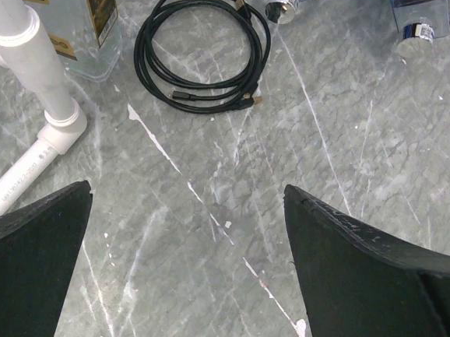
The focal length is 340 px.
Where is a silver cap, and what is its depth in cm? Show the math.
Location: (282, 5)
Edges: (267, 1), (297, 8)
Size in the image = sqrt((297 - 267)^2 + (8 - 1)^2) = 31 px
Physical size ≈ 3.2 cm
Distance = focal length * physical size / size in the image = 340 * 3.2 / 31 = 35.1 cm
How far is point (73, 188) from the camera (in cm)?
13.3
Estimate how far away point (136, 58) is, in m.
0.400
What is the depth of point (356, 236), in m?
0.088
